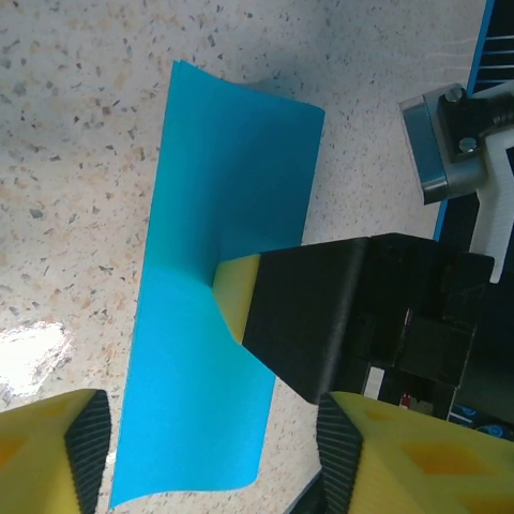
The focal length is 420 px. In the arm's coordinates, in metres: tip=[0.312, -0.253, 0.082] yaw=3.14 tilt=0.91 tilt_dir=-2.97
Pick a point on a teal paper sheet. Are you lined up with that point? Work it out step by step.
Teal paper sheet: pixel (240, 147)
Going straight down, the gripper lands at: (43, 316)
Error right in the picture ≈ 0.100 m
Error up in the picture ≈ 0.047 m
Picture right, in the arm's axes = (cos(yaw), sin(yaw)) = (cos(3.14), sin(3.14)) = (-1.000, 0.002)
Picture up, in the arm's axes = (-sin(yaw), cos(yaw)) = (-0.002, -1.000)
Move = error right × picture right + error up × picture up = 0.100 × (-1.000, 0.002) + 0.047 × (-0.002, -1.000) = (-0.100, -0.047) m
New position = tip + move = (0.312, -0.253) + (-0.100, -0.047) = (0.212, -0.300) m
Distance to move = √((-0.100)² + (-0.047)²) = 0.110 m
Lined up (within 0.02 m)? 0.110 ≥ 0.02, so no
